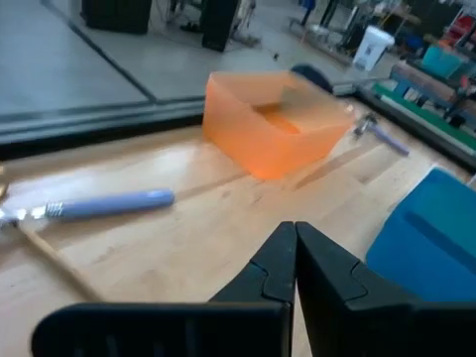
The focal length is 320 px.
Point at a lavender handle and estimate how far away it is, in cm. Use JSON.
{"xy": [149, 199], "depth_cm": 26.5}
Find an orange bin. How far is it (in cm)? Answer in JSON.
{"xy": [270, 134], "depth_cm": 33.1}
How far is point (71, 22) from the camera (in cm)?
264.3
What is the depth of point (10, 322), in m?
0.170
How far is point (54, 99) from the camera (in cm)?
177.0
